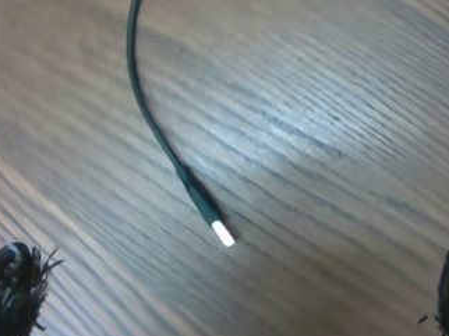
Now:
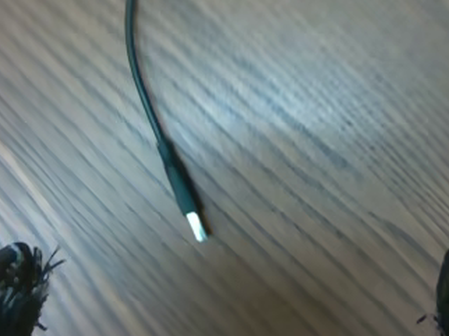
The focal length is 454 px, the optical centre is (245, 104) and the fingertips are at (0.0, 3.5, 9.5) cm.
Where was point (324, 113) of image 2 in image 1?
[313, 114]
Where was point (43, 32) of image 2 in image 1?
[63, 97]
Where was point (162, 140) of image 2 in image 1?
[179, 166]
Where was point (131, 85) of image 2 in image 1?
[144, 124]
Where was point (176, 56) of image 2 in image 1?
[177, 92]
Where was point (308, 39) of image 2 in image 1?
[287, 54]
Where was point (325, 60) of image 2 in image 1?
[305, 69]
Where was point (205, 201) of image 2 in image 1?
[227, 211]
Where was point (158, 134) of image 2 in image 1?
[174, 161]
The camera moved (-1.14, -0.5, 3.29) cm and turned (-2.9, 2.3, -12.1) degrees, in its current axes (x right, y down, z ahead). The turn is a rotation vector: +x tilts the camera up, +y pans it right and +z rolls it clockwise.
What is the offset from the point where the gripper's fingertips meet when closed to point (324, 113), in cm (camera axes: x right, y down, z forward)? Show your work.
In image 1: (313, 114)
Lens distortion: small
With the camera's turn undone = (313, 114) rotated by (2.9, -2.3, 12.1) degrees = (293, 103)
Shift in x = 293 - 324 = -31 px
Pixels from centre = 293 - 245 = 48 px
Depth = (focal length * move right - pixels from centre * move ahead) / shift = (454 * (-1.14) - 48 * 3.29) / (-31) = (-517.56 - 157.92) / (-31) = -675.48 / (-31) = 21.8 cm
Right of the camera = (x - centre x) * depth / focal length = (324 - 245) * 21.8 / 454 = 3.8 cm
Down from the camera = (y - centre y) * depth / focal length = (113 - 104) * 21.8 / 454 = 0.4 cm
Offset = (right, down, depth) - fingertips = (3.8, 0.4, 21.8) - (0.0, 3.5, 9.5) = (3.8, -3.1, 12.3) cm
Between the fingers? no
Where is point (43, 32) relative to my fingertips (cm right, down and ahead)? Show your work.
In image 1: (63, 97)
Lens distortion: small
With the camera's turn undone = (63, 97) rotated by (2.9, -2.3, 12.1) degrees = (49, 33)
Shift in x = 49 - 43 = 6 px, too small to triangulate
Depth ~ 23.0 cm
Right of the camera = (x - centre x) * depth / focal length = (43 - 245) * 23.0 / 454 = -10.2 cm
Down from the camera = (y - centre y) * depth / focal length = (32 - 104) * 23.0 / 454 = -3.6 cm
Offset = (right, down, depth) - fingertips = (-10.2, -3.6, 23.0) - (0.0, 3.5, 9.5) = (-10.2, -7.1, 13.5) cm
Between the fingers? no
